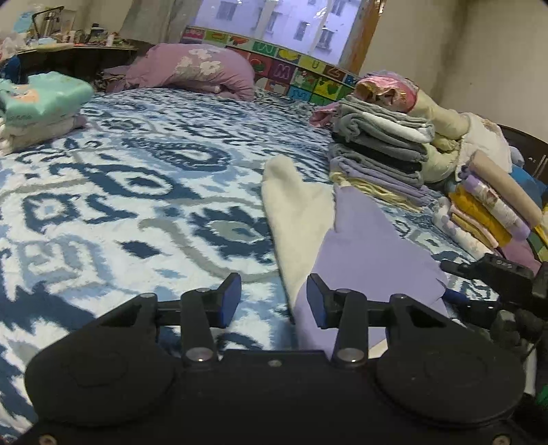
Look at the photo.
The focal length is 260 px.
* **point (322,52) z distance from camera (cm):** 155
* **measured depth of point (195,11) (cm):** 124
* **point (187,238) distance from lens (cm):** 24
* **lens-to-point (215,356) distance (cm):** 6
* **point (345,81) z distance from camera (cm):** 158
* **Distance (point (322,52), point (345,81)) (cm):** 29
